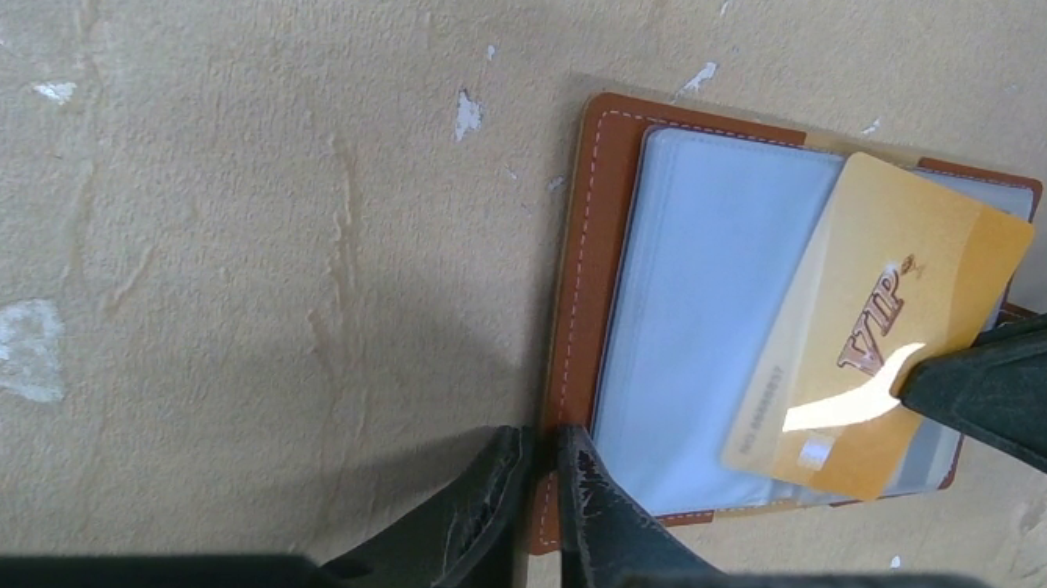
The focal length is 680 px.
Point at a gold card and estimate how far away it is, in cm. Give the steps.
Position in the image: (913, 254)
Edge pixels: (806, 484), (944, 188)
Size in pixels = sqrt((944 - 806)^2 + (484 - 188)^2) = 327 px
Actual size: about 8.5 cm
Depth = focal length * actual size / size in pixels = 680 * 8.5 / 327 = 17.7 cm
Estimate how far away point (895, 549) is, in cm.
23.5
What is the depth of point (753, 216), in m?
0.153
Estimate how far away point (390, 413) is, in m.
0.137
